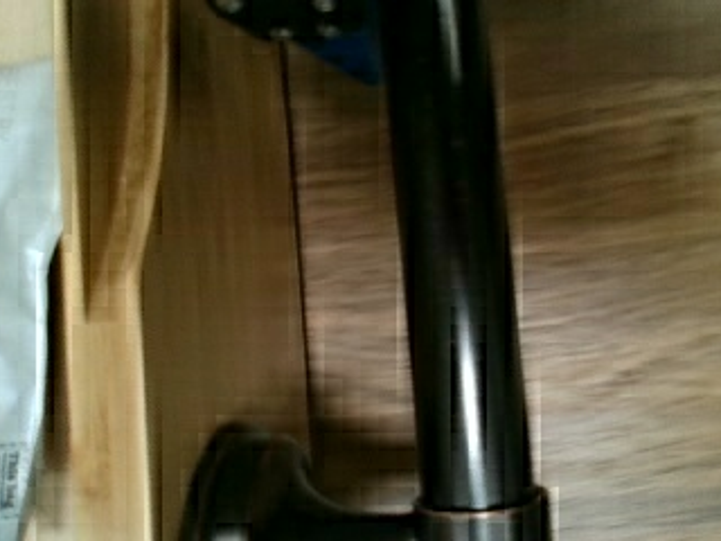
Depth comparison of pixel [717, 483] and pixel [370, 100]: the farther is pixel [370, 100].
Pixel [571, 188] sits 19.0 cm from the camera.
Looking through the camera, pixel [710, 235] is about 18.1 cm away.
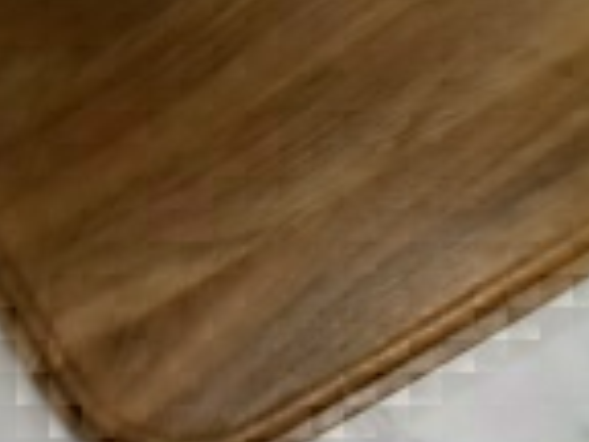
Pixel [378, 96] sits 42.6 cm from the camera.
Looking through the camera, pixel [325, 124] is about 42.5 cm away.
